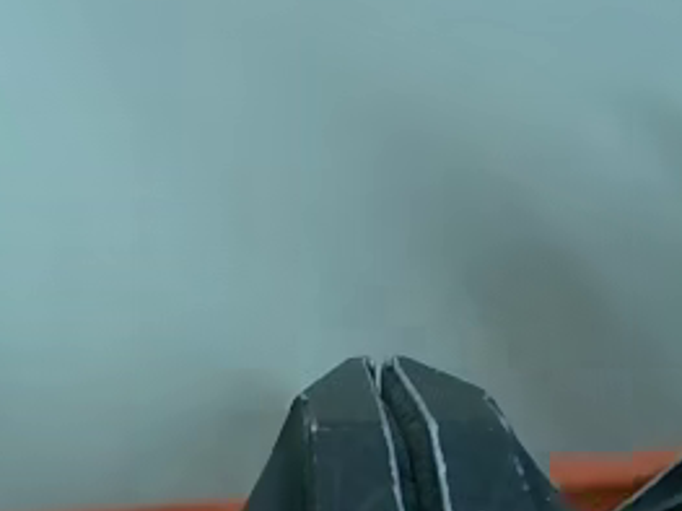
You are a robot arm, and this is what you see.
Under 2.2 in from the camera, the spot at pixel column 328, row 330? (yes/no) No.
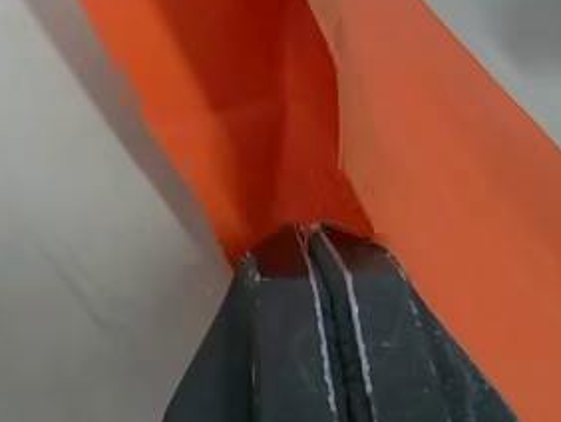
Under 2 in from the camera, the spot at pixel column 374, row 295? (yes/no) No.
